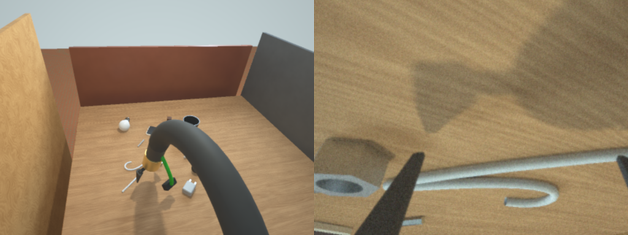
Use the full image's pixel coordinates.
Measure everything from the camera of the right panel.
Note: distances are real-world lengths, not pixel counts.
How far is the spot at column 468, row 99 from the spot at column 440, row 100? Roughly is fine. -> 0.01 m
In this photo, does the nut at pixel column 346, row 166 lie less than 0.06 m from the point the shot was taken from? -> no
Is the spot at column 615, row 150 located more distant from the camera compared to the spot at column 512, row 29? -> yes
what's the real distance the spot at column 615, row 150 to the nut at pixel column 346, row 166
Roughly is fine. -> 0.14 m
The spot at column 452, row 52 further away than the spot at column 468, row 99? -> no
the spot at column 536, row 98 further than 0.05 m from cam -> yes
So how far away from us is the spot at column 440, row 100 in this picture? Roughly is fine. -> 0.10 m
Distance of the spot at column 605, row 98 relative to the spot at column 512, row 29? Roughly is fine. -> 0.05 m
